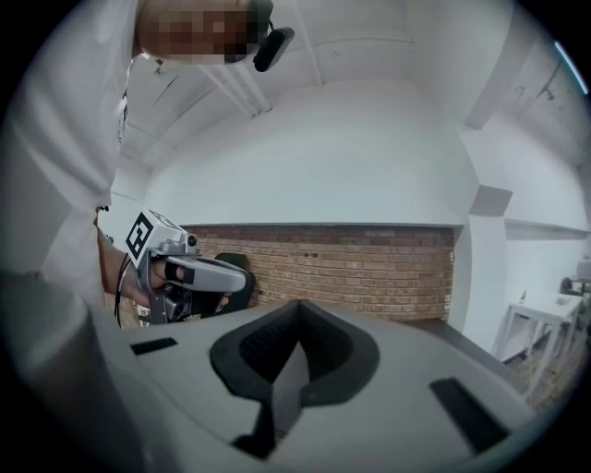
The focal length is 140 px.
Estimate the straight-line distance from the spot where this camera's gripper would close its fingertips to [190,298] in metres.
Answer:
0.203

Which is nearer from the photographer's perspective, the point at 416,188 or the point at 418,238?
the point at 416,188

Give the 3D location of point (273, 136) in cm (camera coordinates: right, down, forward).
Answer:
(-23.9, -95.3, 120.5)

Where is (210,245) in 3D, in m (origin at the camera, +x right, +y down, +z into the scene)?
(-1.018, 0.145, 1.455)

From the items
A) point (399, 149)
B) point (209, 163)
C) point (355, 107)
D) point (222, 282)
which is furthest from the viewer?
point (209, 163)

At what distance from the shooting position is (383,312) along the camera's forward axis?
0.808 metres

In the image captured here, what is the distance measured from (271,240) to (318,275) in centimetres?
48.6

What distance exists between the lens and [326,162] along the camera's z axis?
3.204 feet

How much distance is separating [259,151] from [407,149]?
127.9 cm

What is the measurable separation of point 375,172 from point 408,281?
2.593ft

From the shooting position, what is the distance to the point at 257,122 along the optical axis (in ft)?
4.414

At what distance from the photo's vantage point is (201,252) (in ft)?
4.902

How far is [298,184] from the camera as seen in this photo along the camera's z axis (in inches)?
40.28

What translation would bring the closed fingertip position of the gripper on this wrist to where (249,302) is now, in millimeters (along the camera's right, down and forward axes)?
(-437, 591, 1061)

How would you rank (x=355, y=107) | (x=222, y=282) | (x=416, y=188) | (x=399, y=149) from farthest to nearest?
(x=355, y=107)
(x=399, y=149)
(x=416, y=188)
(x=222, y=282)

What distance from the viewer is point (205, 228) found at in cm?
152.5

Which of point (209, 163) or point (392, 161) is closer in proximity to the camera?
point (392, 161)

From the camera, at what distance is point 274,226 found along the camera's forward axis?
1196 millimetres

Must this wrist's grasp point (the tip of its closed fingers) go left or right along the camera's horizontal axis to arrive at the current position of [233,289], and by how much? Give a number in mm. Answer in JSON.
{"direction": "left", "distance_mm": 77}

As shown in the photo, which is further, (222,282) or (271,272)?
(271,272)

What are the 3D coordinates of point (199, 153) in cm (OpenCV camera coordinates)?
(-148.2, -119.3, 168.3)

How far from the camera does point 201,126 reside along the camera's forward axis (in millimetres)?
1790

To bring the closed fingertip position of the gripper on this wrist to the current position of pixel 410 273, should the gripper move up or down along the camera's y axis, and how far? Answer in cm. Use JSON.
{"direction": "down", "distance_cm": 23.3}

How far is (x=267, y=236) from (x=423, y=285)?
4.200 ft

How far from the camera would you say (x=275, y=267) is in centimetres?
113.5

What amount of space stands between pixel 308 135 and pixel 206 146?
1.631m
